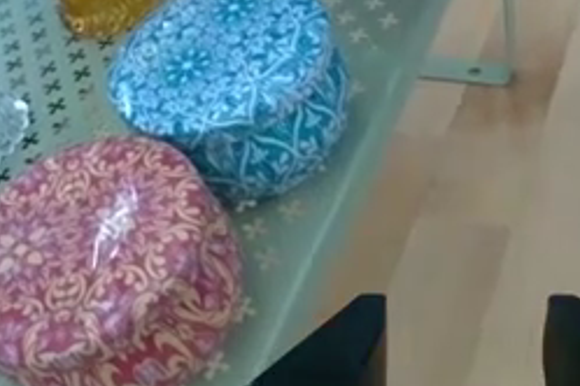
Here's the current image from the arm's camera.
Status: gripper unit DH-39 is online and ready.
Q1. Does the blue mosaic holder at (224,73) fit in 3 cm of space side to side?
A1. No.

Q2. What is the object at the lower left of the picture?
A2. It is a rounded pink item covered in a cream swirling pattern, with a shiny surface.

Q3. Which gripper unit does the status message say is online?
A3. The status message says gripper unit DH-39 is online.

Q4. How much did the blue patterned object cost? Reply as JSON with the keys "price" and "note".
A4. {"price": null, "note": "The price can't be told from the photo."}

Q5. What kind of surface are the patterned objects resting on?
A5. A pale green shelf or table with a pattern of small cross-shaped marks

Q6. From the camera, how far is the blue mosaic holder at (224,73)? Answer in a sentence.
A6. In camera coordinates, the blue mosaic holder at (224,73) has a depth of 19.3 cm.

